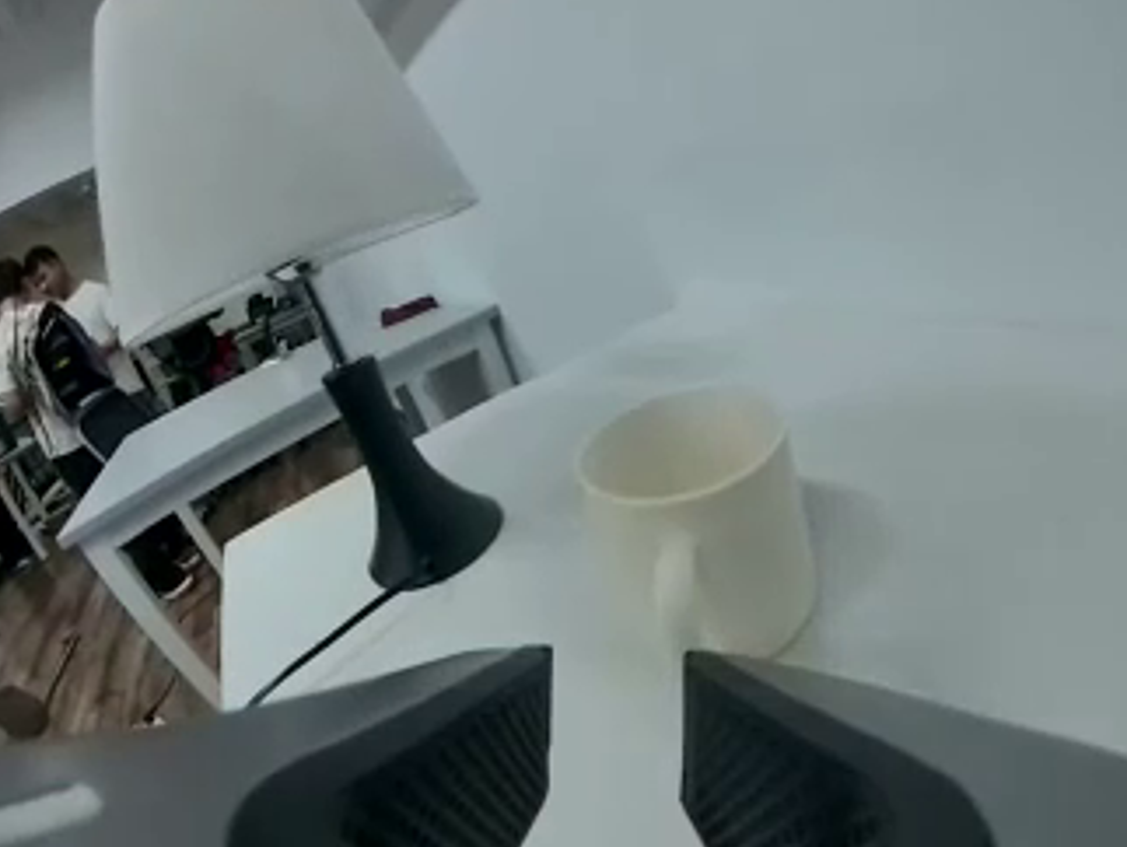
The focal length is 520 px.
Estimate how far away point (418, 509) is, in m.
0.30
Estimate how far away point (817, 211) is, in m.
0.46
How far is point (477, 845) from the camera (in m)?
0.07
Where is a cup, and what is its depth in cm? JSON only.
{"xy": [701, 526], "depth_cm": 16.5}
